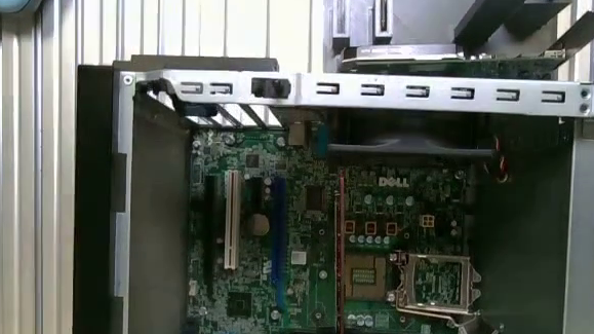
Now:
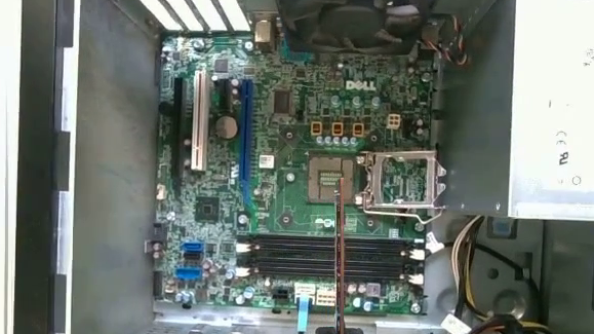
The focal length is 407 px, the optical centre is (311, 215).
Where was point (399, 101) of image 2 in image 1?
[432, 198]
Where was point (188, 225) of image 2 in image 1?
[220, 320]
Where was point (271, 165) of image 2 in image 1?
[303, 262]
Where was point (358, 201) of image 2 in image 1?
[390, 298]
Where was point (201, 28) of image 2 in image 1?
[233, 125]
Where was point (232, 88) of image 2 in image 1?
[264, 187]
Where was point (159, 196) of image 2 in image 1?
[191, 292]
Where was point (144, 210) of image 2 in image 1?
[177, 309]
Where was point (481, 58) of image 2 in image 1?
[527, 191]
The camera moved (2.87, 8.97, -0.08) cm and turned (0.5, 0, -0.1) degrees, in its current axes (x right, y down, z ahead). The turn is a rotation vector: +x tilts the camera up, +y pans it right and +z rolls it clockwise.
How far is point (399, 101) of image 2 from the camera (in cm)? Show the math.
Same point in image 1: (432, 198)
Lens distortion: small
Corrected for the turn = (432, 198) rotated by (-0.5, 0, 0.1) degrees = (432, 202)
Disparity in y = 202 − 101 = 101 px
Pixels from centre = 202 − 215 = -13 px
Depth = (focal length × move down − pixels from centre × move ahead) / disparity = (407 × 8.97 − (-13) × (-0.08)) / 101 = (3650.79 − 1.04) / 101 = 3649.75 / 101 = 36.1 cm
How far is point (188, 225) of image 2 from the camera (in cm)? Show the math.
Same point in image 1: (220, 320)
Lens distortion: small
Corrected for the turn = (220, 320) rotated by (-0.5, 0, 0.1) degrees = (220, 324)
Disparity in y = 324 − 225 = 99 px
Pixels from centre = 324 − 215 = 109 px
Depth = (focal length × move down − pixels from centre × move ahead) / disparity = (407 × 8.97 − 109 × (-0.08)) / 99 = (3650.79 − (-8.72)) / 99 = 3659.51 / 99 = 37.0 cm
